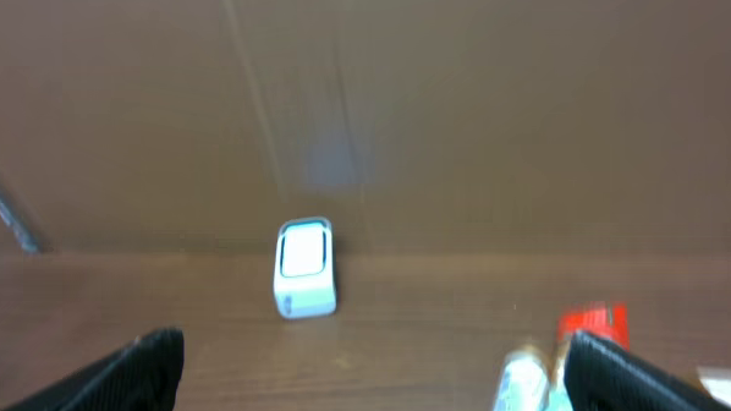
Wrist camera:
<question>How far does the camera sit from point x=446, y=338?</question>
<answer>Close to 535 millimeters.</answer>
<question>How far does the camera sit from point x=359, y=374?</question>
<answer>Close to 508 millimeters.</answer>
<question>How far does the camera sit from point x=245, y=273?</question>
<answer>Close to 732 millimeters.</answer>
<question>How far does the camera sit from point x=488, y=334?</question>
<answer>Close to 530 millimeters.</answer>
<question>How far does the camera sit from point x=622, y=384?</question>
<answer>Close to 73 millimeters.</answer>
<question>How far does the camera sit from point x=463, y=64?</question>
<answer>Close to 529 millimeters.</answer>
